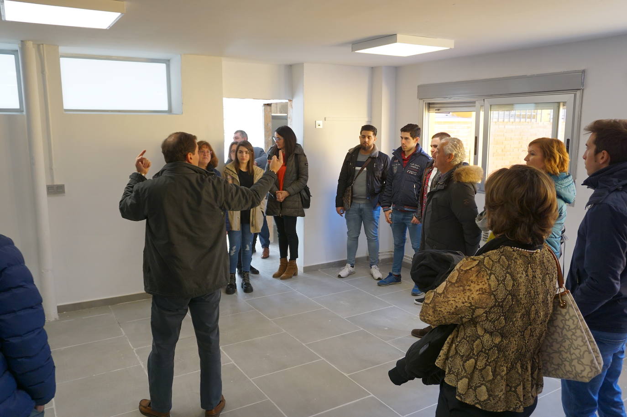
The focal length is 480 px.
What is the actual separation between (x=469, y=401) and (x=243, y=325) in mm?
2758

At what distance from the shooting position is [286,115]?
6703mm

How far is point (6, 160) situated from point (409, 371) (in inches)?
152

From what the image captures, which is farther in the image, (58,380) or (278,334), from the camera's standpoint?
(278,334)

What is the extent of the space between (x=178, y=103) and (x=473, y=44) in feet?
9.25

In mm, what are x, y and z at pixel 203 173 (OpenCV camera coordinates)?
(-561, -178, 2445)

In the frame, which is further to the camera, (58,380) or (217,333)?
(58,380)

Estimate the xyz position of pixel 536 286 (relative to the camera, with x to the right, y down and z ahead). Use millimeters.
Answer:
(673, 236, 1449)

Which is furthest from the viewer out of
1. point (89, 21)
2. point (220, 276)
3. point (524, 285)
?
point (89, 21)

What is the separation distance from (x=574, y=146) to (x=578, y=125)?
17cm

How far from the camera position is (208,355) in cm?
260

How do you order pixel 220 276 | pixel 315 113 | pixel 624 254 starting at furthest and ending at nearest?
pixel 315 113 > pixel 220 276 > pixel 624 254

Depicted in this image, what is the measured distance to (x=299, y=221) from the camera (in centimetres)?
554

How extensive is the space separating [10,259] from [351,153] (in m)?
4.09

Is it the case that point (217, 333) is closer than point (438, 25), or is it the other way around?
point (217, 333)

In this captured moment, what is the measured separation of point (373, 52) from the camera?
4.16 metres

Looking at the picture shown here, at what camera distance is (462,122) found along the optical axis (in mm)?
5184

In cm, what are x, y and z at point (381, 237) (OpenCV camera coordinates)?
(85, 37, 597)

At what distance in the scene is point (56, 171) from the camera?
4184 mm

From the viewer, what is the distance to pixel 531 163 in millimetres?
2605

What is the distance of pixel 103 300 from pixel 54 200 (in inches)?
40.5

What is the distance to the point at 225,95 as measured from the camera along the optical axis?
518 cm

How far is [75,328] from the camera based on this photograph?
13.1 ft
